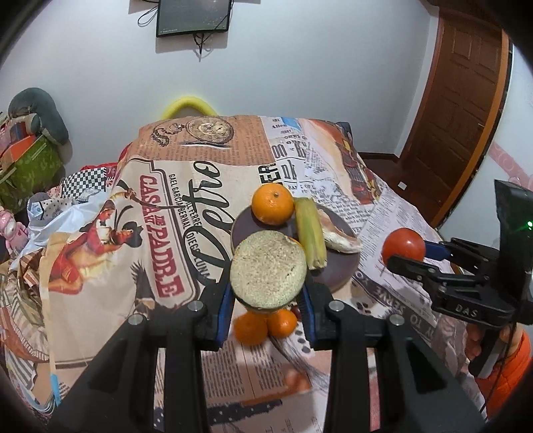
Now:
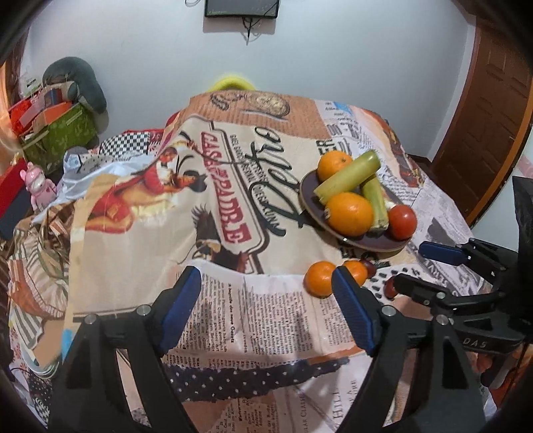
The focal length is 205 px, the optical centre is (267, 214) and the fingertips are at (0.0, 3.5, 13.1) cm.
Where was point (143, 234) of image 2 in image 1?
[92, 293]
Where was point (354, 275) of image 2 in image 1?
[283, 324]
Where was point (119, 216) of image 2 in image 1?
[72, 278]
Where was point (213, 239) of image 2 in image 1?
[147, 297]
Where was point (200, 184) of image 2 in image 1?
[136, 239]
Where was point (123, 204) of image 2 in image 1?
[73, 266]
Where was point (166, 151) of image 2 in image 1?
[104, 207]
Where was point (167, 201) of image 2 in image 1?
[108, 260]
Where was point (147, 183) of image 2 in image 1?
[90, 244]
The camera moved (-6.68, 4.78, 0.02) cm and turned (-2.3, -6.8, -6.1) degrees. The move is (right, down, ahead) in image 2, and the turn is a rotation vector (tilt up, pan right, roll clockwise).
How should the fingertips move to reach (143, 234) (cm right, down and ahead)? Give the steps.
Same point in image 1: (92, 293)
Lens distortion: too large to triangulate
Depth by eye ≈ 20.4 cm
Right of the camera ≈ -14.2 cm
Down from the camera ≈ 2.3 cm
Offset = (right, down, depth) − fingertips = (-14.2, 2.3, 20.4) − (0.0, 3.5, 13.1) = (-14.2, -1.2, 7.3) cm
Would the fingertips close on that exact spot? no
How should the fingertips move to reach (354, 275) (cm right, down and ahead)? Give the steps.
Same point in image 1: (283, 324)
Lens distortion: too large to triangulate
Depth by eye ≈ 19.7 cm
Right of the camera ≈ 9.3 cm
Down from the camera ≈ 6.4 cm
Offset = (right, down, depth) − fingertips = (9.3, 6.4, 19.7) − (0.0, 3.5, 13.1) = (9.3, 2.9, 6.6) cm
Would the fingertips close on that exact spot? no
